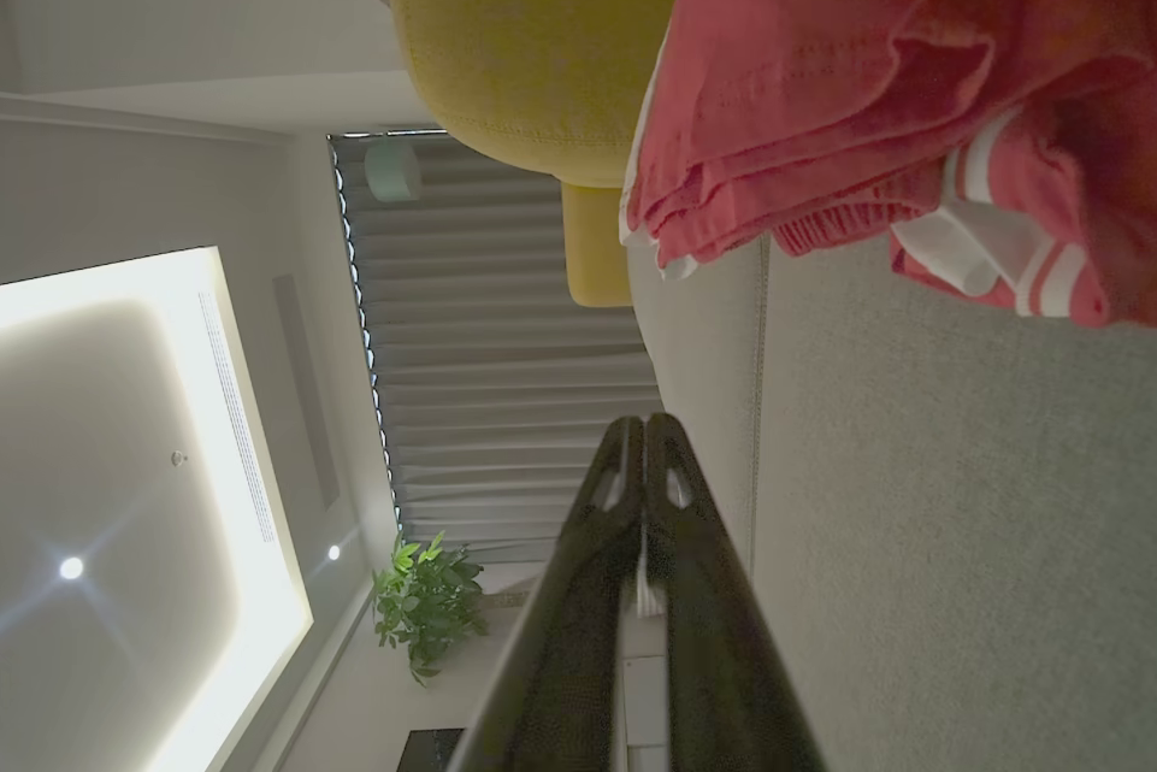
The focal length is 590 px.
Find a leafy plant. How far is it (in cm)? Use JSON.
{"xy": [426, 587], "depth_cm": 359.7}
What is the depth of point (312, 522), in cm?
378.9
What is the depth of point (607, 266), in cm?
298.1
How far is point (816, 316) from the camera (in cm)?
30.3
